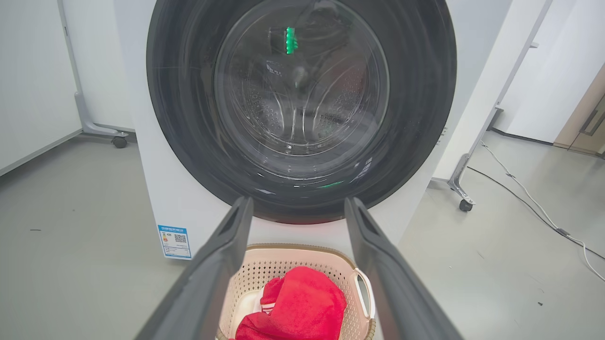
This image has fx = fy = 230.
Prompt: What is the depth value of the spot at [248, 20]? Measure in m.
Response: ~0.331 meters

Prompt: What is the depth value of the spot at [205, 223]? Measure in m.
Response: ~0.491 meters

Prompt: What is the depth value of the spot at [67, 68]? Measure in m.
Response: ~0.771 meters

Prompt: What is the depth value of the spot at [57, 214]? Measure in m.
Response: ~0.559 meters

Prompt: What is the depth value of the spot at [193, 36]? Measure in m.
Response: ~0.319 meters

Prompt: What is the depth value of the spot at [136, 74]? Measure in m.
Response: ~0.335 meters

